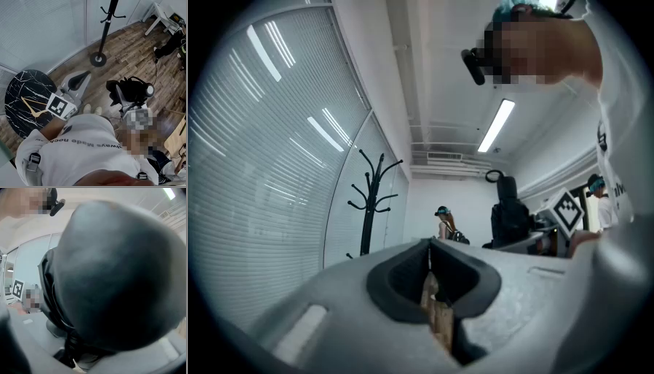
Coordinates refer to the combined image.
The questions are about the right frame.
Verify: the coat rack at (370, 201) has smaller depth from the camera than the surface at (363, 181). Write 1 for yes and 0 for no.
1
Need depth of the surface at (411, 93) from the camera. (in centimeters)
Looks like 192.0cm.
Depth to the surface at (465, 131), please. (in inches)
It's about 101.8in away.
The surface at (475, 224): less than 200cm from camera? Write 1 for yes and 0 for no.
0
